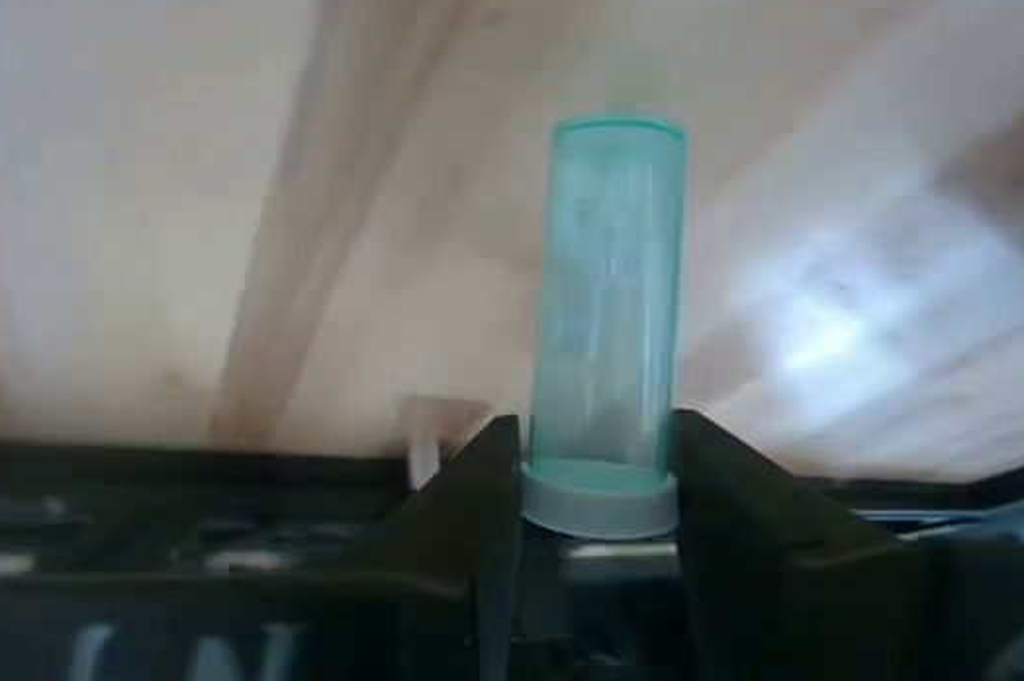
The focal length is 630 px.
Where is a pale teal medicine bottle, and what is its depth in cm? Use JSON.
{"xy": [600, 484], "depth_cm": 8.8}
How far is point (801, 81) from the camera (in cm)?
11.6
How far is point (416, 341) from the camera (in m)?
0.187
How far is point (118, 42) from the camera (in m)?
0.093
